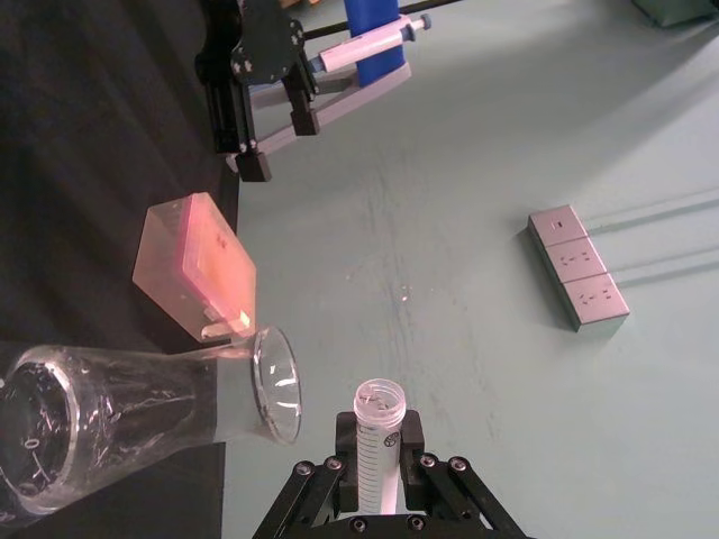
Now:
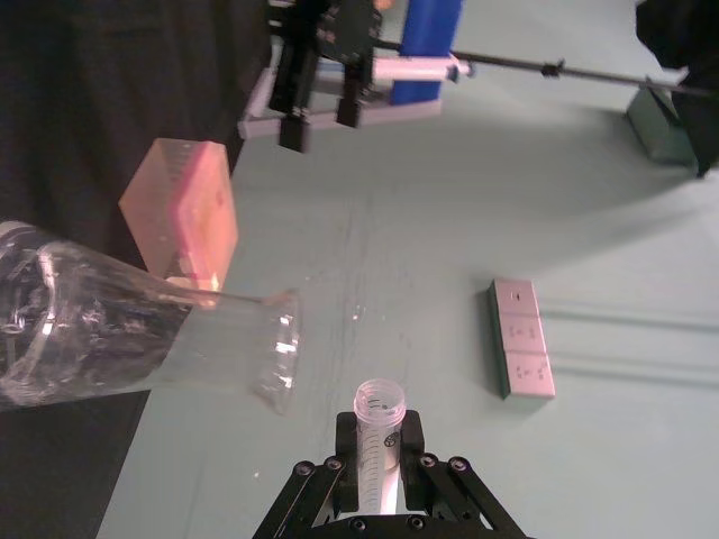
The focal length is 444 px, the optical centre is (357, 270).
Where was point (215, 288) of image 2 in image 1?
[247, 324]
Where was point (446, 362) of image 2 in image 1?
[506, 312]
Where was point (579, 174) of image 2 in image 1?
[586, 76]
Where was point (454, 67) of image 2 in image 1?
[407, 27]
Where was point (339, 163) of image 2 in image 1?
[342, 155]
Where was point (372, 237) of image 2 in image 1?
[396, 215]
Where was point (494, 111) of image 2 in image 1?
[478, 45]
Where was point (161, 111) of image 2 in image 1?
[143, 182]
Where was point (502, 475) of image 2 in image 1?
[598, 405]
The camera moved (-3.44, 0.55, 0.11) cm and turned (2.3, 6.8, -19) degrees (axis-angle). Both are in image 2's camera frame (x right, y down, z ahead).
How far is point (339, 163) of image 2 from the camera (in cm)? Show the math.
In image 1: (342, 155)
Lens distortion: small
With the camera's turn undone = (342, 155) rotated by (-2.3, -6.8, 19) degrees = (326, 166)
Disparity in x = 326 - 339 = -13 px
Pixels from centre = 326 - 357 = -31 px
Depth = (focal length × move right - pixels from centre × move ahead) / disparity = (444 × (-3.44) - (-31) × 0.11) / (-13) = (-1527.36 - (-3.41)) / (-13) = -1523.95 / (-13) = 117.2 cm
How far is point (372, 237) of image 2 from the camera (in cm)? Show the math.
In image 1: (396, 215)
Lens distortion: small
With the camera's turn undone = (396, 215) rotated by (-2.3, -6.8, 19) degrees = (357, 240)
Disparity in x = 357 - 372 = -15 px
Pixels from centre = 357 - 357 = 0 px
Depth = (focal length × move right - pixels from centre × move ahead) / disparity = (444 × (-3.44) - 0 × 0.11) / (-15) = (-1527.36 - 0) / (-15) = -1527.36 / (-15) = 101.8 cm
